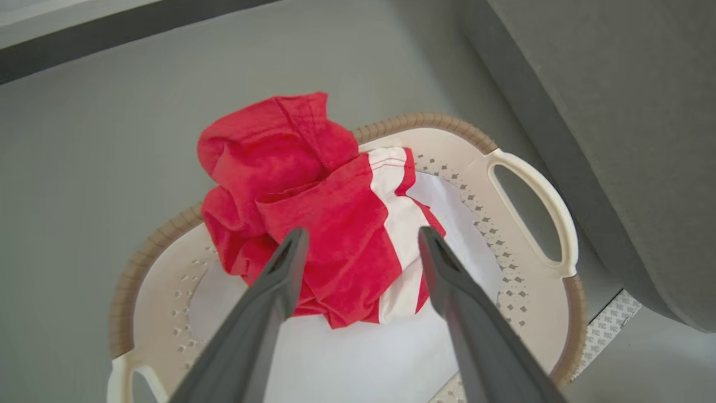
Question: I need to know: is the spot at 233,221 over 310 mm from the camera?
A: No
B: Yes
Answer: A

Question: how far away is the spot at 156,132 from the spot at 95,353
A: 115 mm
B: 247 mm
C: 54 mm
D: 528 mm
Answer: B

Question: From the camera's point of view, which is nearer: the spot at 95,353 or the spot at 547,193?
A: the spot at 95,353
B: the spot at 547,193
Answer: B

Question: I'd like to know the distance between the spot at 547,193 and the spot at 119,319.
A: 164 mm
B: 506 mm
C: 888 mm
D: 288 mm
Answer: D

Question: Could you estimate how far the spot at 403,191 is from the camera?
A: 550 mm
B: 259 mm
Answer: B

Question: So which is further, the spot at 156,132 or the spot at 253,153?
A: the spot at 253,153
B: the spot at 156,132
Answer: B

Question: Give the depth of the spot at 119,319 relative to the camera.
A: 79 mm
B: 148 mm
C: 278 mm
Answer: B

